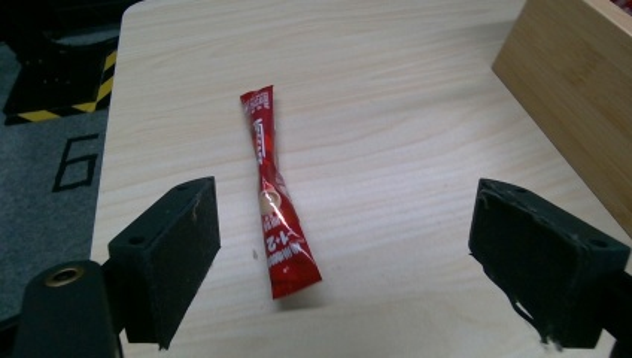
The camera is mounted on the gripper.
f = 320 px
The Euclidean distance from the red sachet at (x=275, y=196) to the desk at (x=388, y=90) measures 13 cm.
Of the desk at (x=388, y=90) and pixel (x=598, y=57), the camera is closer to pixel (x=598, y=57).
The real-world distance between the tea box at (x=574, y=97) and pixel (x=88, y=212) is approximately 108 cm.
